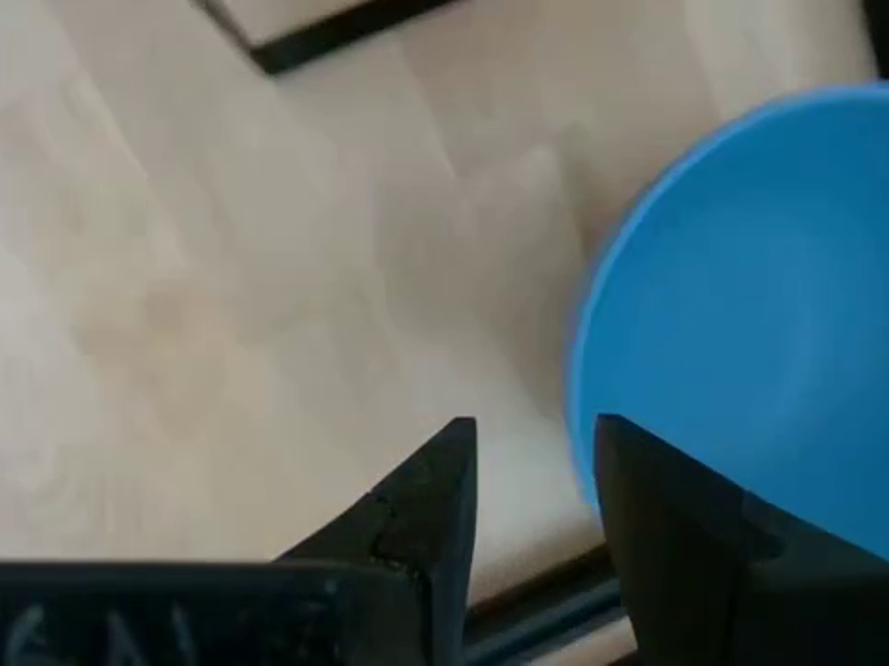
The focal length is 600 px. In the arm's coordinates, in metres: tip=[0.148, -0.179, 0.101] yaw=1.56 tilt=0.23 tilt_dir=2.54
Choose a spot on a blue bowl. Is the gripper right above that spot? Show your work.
Blue bowl: pixel (806, 317)
Going straight down, the gripper lands at: (460, 339)
Offset right in the image ≈ 0.128 m
Offset up in the image ≈ 0.007 m
Image right, in the arm's axes = (cos(yaw), sin(yaw)) = (cos(1.56), sin(1.56)) = (0.011, 1.000)
Image up, in the arm's axes = (-sin(yaw), cos(yaw)) = (-1.000, 0.011)
Move = offset right · image right + offset up · image up = 0.128 · (0.011, 1.000) + 0.007 · (-1.000, 0.011) = (-0.006, 0.128) m
Goal = tip + move = (0.148, -0.179) + (-0.006, 0.128) = (0.142, -0.051) m
Distance to move = √((-0.006)² + 0.128²) = 0.128 m
Lined up (within 0.02 m)? 0.128 ≥ 0.02, so no
